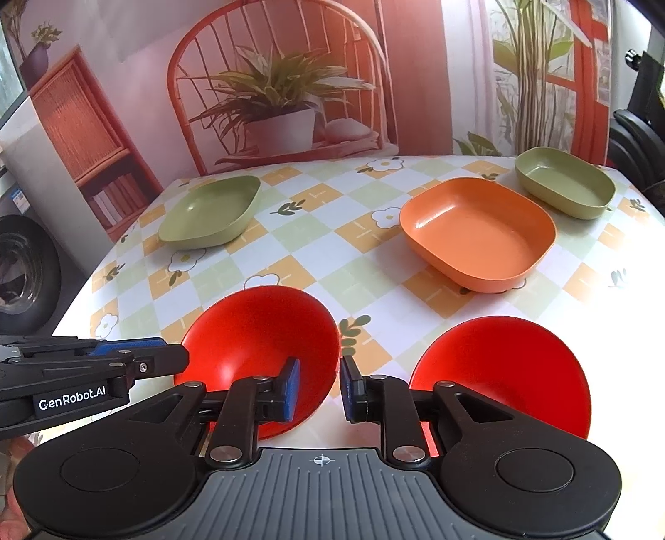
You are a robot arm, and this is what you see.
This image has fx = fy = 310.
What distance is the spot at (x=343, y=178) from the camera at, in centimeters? 44.0 cm
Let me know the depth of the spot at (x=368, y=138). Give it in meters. 0.587 m
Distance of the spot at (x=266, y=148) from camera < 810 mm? Yep
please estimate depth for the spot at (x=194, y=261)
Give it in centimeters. 39.1 cm
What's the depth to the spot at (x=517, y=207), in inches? 11.8 in
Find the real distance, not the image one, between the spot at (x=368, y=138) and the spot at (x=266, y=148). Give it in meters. 0.219 m
